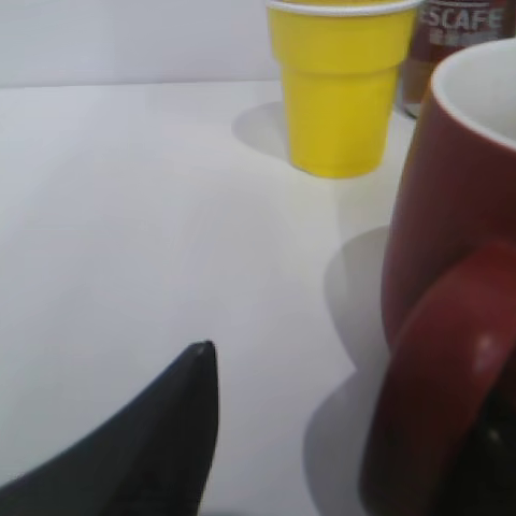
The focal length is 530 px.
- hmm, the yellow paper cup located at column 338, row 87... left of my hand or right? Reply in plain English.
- Right.
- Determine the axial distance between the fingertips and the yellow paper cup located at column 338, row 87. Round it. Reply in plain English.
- It's 13 centimeters.
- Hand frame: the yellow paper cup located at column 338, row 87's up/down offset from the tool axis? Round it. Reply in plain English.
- 6 centimeters up in the wrist view.
